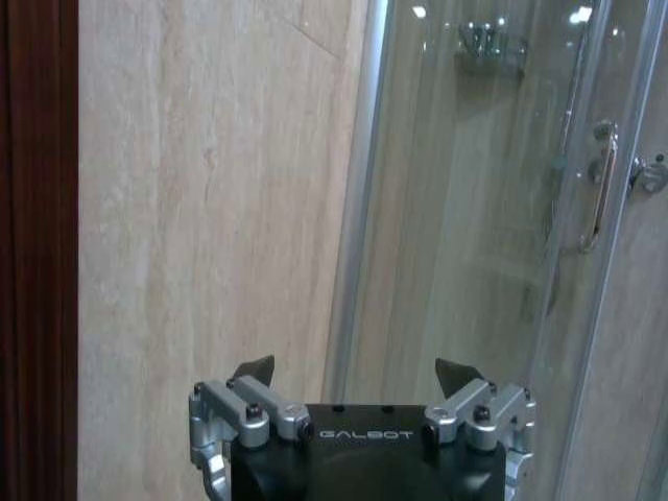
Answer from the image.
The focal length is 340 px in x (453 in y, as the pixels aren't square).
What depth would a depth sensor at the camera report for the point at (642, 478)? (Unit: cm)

about 116.7 cm

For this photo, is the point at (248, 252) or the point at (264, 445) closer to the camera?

the point at (264, 445)

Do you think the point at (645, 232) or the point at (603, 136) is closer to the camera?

the point at (603, 136)

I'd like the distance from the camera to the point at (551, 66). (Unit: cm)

about 55.2 cm

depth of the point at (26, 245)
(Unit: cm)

about 28.4 cm

